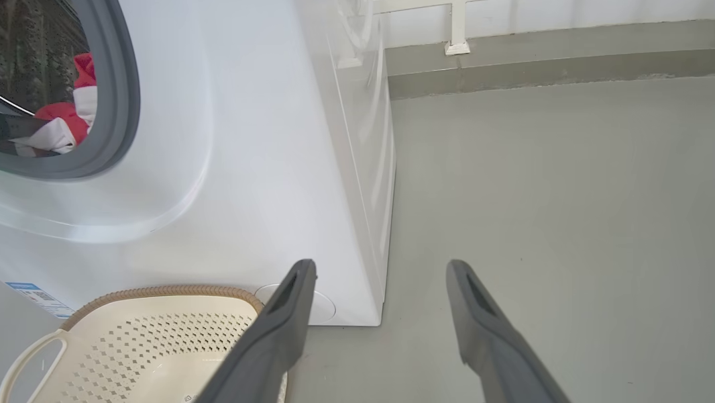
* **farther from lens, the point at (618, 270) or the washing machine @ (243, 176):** the point at (618, 270)
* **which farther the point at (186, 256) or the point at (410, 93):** the point at (410, 93)
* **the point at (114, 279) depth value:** 45.3 cm
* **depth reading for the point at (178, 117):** 29.3 cm
